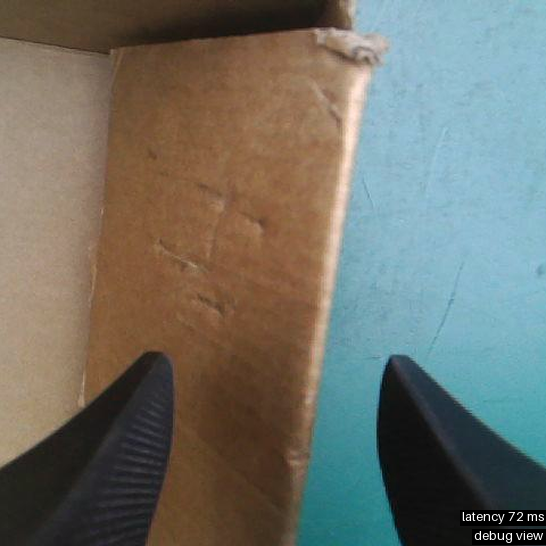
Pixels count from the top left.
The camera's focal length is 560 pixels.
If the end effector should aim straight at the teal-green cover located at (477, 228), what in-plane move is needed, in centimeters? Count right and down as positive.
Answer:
7.7, -0.4
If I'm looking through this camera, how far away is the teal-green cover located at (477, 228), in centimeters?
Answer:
21.5
